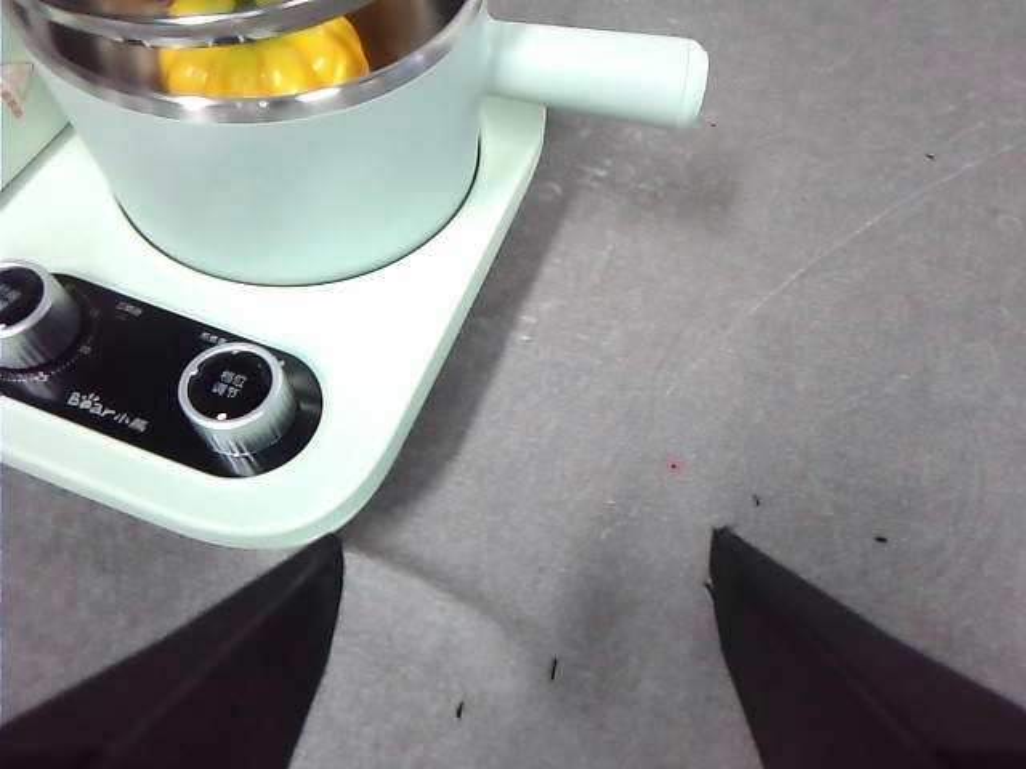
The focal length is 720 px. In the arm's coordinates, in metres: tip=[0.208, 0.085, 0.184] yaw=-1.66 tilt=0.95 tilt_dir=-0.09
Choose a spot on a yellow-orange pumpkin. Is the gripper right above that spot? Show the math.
Yellow-orange pumpkin: pixel (263, 56)
Spot straight below the gripper: (519, 716)
Gap right in the picture ≈ -0.099 m
Gap up in the picture ≈ 0.204 m
Picture right, in the arm's axes = (cos(yaw), sin(yaw)) = (cos(-1.66), sin(-1.66)) = (-0.089, -0.996)
Picture up, in the arm's axes = (-sin(yaw), cos(yaw)) = (0.996, -0.089)
Move = gap right · picture right + gap up · picture up = -0.099 · (-0.089, -0.996) + 0.204 · (0.996, -0.089) = (0.212, 0.080) m
New position = tip + move = (0.208, 0.085) + (0.212, 0.080) = (0.420, 0.165) m
Distance to move = √(0.212² + 0.080²) = 0.227 m
Lined up (within 0.02 m)? 0.227 ≥ 0.02, so no
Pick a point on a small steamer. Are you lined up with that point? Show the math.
Small steamer: pixel (289, 159)
Spot straight below the gripper: (519, 716)
Gap right in the picture ≈ -0.074 m
Gap up in the picture ≈ 0.137 m
Picture right, in the arm's axes = (cos(yaw), sin(yaw)) = (cos(-1.66), sin(-1.66)) = (-0.089, -0.996)
Picture up, in the arm's axes = (-sin(yaw), cos(yaw)) = (0.996, -0.089)
Move = gap right · picture right + gap up · picture up = -0.074 · (-0.089, -0.996) + 0.137 · (0.996, -0.089) = (0.143, 0.062) m
New position = tip + move = (0.208, 0.085) + (0.143, 0.062) = (0.351, 0.147) m
Distance to move = √(0.143² + 0.062²) = 0.156 m
Lined up (within 0.02 m)? 0.156 ≥ 0.02, so no
